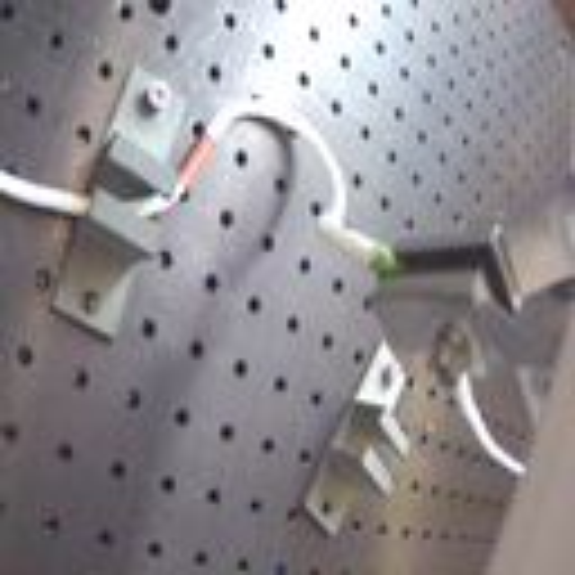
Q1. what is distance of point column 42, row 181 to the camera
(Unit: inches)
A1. 7.0 inches

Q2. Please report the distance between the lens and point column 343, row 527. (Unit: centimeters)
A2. 27.0 centimeters

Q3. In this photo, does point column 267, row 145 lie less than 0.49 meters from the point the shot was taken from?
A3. Yes

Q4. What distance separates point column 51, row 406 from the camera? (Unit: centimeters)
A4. 17.8 centimeters

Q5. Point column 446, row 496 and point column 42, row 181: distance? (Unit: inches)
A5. 12.1 inches

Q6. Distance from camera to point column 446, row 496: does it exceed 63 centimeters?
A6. No

